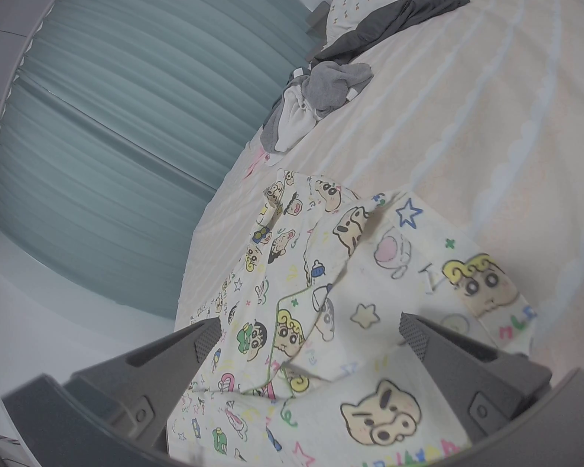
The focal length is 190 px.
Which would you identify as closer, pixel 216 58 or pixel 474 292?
pixel 474 292

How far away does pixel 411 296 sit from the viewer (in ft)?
0.382

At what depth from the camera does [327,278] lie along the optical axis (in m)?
0.179

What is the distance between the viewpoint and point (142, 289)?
1.683m

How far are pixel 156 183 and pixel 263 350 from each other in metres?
1.627

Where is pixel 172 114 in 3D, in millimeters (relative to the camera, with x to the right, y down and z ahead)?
(-884, -850, 1127)

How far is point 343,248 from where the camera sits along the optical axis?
0.559ft

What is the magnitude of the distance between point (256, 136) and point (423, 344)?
1210 millimetres

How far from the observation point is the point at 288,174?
0.359 m

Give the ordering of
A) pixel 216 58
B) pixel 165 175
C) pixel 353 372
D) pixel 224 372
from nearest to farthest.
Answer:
pixel 353 372, pixel 224 372, pixel 216 58, pixel 165 175

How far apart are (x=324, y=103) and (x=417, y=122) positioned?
24.2cm

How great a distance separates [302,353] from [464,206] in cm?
19.5

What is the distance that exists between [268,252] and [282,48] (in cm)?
167.7

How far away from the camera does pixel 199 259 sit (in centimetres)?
77.9

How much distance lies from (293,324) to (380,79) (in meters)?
0.419

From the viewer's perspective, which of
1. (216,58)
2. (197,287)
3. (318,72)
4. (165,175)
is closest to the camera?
(318,72)

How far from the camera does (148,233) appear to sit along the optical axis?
4.912ft

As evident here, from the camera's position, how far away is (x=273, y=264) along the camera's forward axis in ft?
0.908

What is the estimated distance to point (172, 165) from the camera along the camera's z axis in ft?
4.284

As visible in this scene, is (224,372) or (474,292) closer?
(474,292)

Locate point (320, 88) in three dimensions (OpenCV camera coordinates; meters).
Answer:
(0.055, -0.300, 0.334)

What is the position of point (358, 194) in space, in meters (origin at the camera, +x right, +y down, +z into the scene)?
(0.077, -0.045, 0.212)

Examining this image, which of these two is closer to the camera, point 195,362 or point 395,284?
point 195,362
